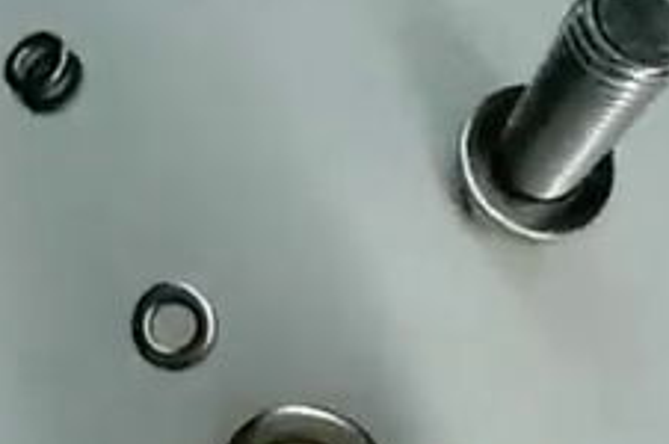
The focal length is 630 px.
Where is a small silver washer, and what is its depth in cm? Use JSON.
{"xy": [167, 297], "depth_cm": 13.5}
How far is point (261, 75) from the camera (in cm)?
15.4
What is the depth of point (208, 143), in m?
0.148
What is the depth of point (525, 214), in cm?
13.1
